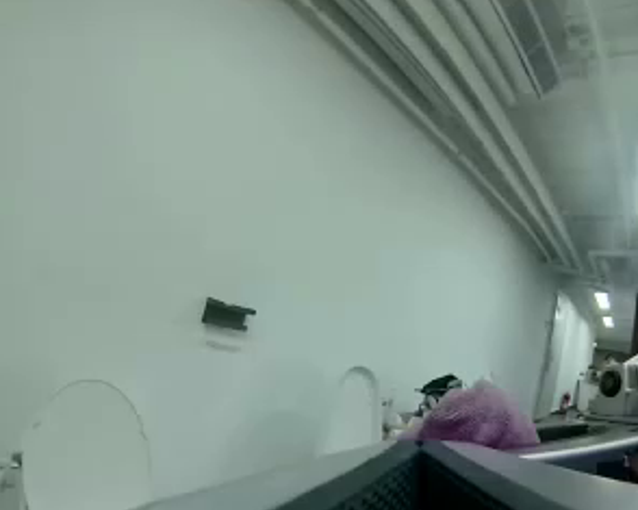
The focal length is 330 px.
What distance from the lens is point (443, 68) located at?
61.73 inches

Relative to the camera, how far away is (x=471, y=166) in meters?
2.216

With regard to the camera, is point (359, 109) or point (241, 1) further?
point (359, 109)

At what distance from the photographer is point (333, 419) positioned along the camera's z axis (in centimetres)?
125.4

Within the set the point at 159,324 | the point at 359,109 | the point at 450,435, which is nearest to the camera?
the point at 450,435

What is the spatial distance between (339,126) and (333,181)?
0.959ft

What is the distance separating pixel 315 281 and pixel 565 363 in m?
3.940

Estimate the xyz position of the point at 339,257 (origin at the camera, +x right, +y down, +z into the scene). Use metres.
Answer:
(0.101, 0.010, 1.658)

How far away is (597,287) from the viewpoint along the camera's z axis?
11.289 feet

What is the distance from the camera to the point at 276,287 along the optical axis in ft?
4.792

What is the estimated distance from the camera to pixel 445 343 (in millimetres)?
2175

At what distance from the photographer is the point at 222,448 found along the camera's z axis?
50.34 inches

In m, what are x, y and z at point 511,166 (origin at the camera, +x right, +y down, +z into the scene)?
(1.368, -0.692, 2.100)

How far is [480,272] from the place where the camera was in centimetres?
249.8

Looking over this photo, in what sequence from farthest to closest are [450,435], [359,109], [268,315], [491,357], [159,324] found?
[491,357]
[359,109]
[268,315]
[159,324]
[450,435]

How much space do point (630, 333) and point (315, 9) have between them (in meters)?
5.446

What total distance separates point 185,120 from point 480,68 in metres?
1.449

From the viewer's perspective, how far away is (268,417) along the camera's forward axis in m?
1.402

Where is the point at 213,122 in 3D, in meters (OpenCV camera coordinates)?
(-0.430, -0.521, 1.310)

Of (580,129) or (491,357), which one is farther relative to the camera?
(491,357)

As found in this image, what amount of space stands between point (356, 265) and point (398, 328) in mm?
502

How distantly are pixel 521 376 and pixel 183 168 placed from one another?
12.285 ft

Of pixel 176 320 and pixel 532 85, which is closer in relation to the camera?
pixel 176 320
